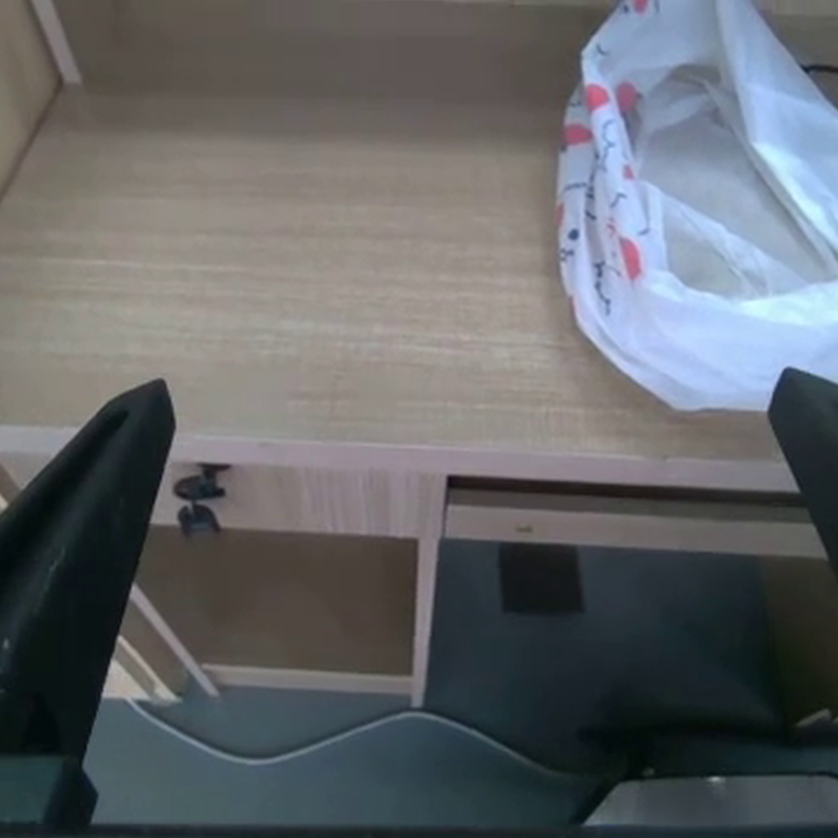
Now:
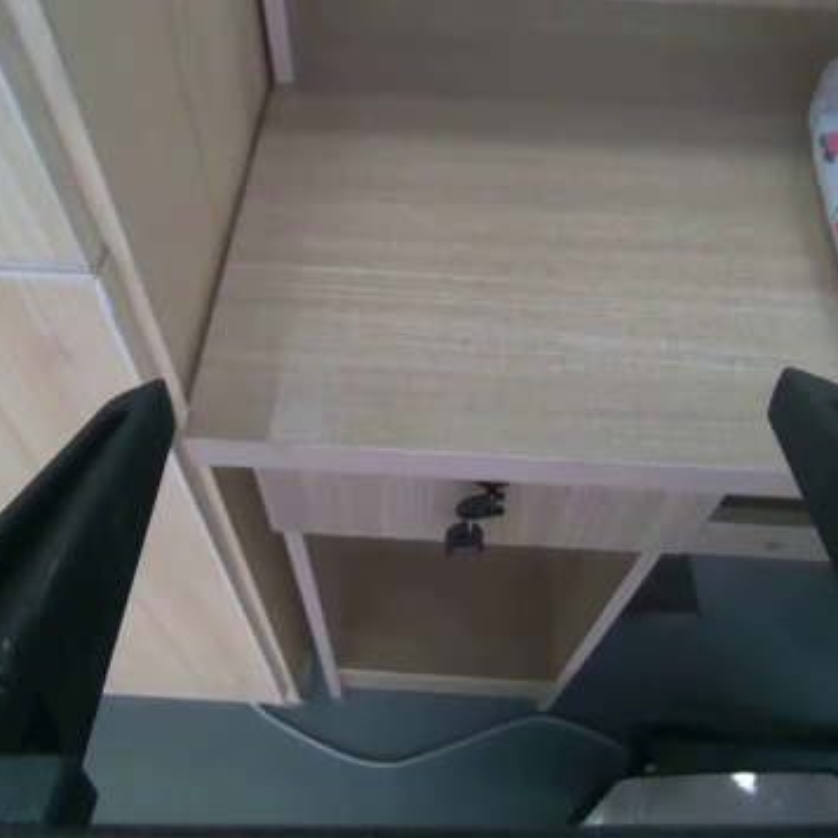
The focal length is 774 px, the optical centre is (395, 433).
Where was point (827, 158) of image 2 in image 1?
[563, 148]
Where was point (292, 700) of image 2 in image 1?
[166, 697]
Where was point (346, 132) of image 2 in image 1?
[119, 131]
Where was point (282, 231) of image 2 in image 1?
[34, 225]
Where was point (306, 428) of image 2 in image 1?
[10, 410]
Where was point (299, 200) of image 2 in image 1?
[57, 196]
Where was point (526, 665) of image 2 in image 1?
[389, 660]
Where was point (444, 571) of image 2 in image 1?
[317, 567]
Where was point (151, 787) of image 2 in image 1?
hidden
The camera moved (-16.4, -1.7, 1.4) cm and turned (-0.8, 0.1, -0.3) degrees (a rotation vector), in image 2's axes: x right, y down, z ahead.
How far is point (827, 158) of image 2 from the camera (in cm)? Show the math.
In image 1: (563, 148)
Lens distortion: small
With the camera's turn undone = (563, 148) rotated by (0.8, -0.1, 0.3) degrees = (564, 137)
Parallax in x = 564 - 827 = -263 px
Pixels from centre = 564 - 395 = 169 px
Depth = (focal length · move right - pixels from centre · move ahead) / parallax = (774 · (-16.4) - 169 · 1.4) / (-263) = (-12693.6 - 236.6) / (-263) = -12930.2 / (-263) = 49.2 cm
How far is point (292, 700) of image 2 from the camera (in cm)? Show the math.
In image 1: (166, 697)
Lens distortion: small
With the camera's turn undone = (166, 697) rotated by (0.8, -0.1, 0.3) degrees = (164, 684)
Parallax in x = 164 - 292 = -128 px
Pixels from centre = 164 - 395 = -231 px
Depth = (focal length · move right - pixels from centre · move ahead) / parallax = (774 · (-16.4) - (-231) · 1.4) / (-128) = (-12693.6 - (-323.4)) / (-128) = -12370.2 / (-128) = 96.6 cm
